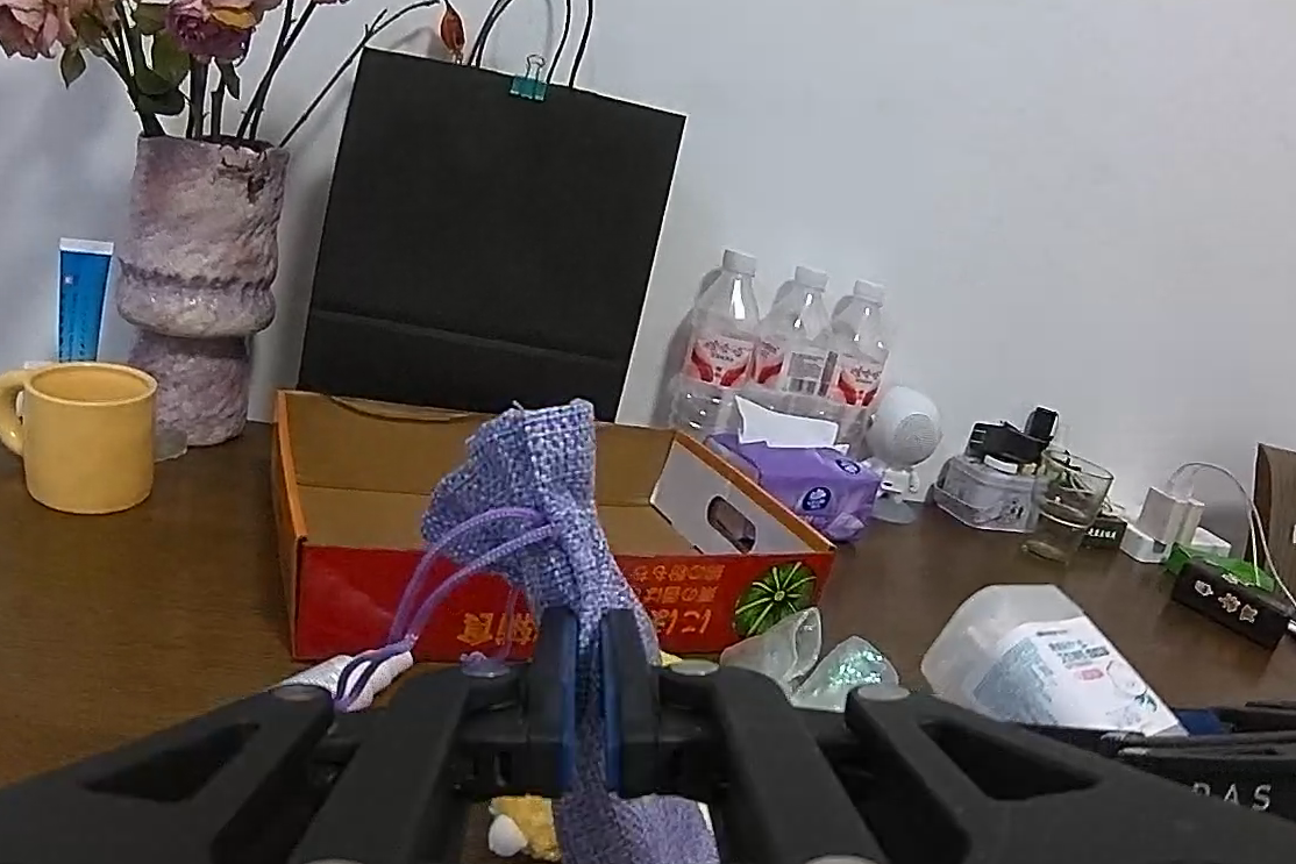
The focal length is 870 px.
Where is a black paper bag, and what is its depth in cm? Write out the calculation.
Pixel: (491, 234)
Edge pixels: (453, 407), (523, 77)
Span in the image = √((523 − 453)² + (407 − 77)²) = 337 px
True span ≈ 26.0 cm
Distance = focal length × true span / span in the image = 870 × 26.0 / 337 = 67.1 cm
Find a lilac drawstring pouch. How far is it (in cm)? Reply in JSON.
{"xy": [529, 465], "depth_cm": 16.5}
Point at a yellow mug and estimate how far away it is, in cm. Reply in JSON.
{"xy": [77, 434], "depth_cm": 48.2}
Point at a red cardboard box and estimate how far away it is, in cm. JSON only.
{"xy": [717, 559], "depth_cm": 49.8}
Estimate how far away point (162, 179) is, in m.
0.57
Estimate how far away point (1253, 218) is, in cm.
95.3
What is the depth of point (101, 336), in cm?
64.2
